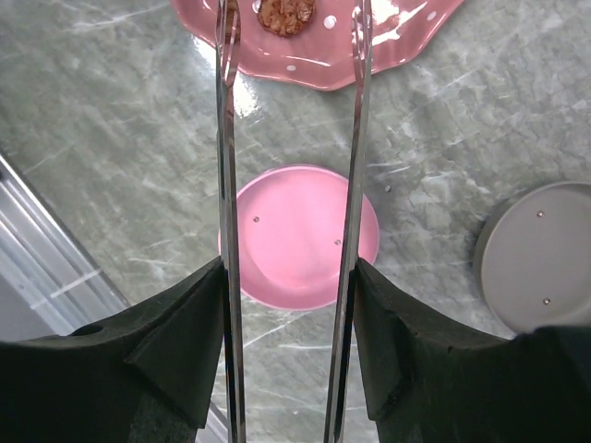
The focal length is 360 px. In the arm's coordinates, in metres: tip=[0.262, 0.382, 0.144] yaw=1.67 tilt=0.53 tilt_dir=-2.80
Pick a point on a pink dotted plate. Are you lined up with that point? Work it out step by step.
Pink dotted plate: pixel (312, 59)
Going straight down, the gripper lands at: (319, 188)
Gap right in the picture ~ -0.006 m
Gap up in the picture ~ 0.083 m
Picture right, in the arm's axes = (cos(yaw), sin(yaw)) = (cos(1.67), sin(1.67)) = (-0.099, 0.995)
Picture up, in the arm's axes = (-sin(yaw), cos(yaw)) = (-0.995, -0.099)
Move = gap right * picture right + gap up * picture up = -0.006 * (-0.099, 0.995) + 0.083 * (-0.995, -0.099) = (-0.082, -0.014) m
Goal = tip + move = (0.262, 0.382) + (-0.082, -0.014) = (0.180, 0.368) m
Length of the move = sqrt((-0.082)**2 + (-0.014)**2) = 0.083 m
Lined up (within 0.02 m)? 0.083 >= 0.02, so no
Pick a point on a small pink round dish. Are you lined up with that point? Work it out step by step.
Small pink round dish: pixel (292, 207)
Going straight down, the gripper lands at: (319, 188)
Gap right in the picture ~ -0.020 m
Gap up in the picture ~ -0.016 m
Picture right, in the arm's axes = (cos(yaw), sin(yaw)) = (cos(1.67), sin(1.67)) = (-0.099, 0.995)
Picture up, in the arm's axes = (-sin(yaw), cos(yaw)) = (-0.995, -0.099)
Move = gap right * picture right + gap up * picture up = -0.020 * (-0.099, 0.995) + (-0.016) * (-0.995, -0.099) = (0.018, -0.018) m
Goal = tip + move = (0.262, 0.382) + (0.018, -0.018) = (0.280, 0.364) m
Length of the move = sqrt(0.018**2 + (-0.018)**2) = 0.025 m
Lined up (within 0.02 m)? 0.025 >= 0.02, so no
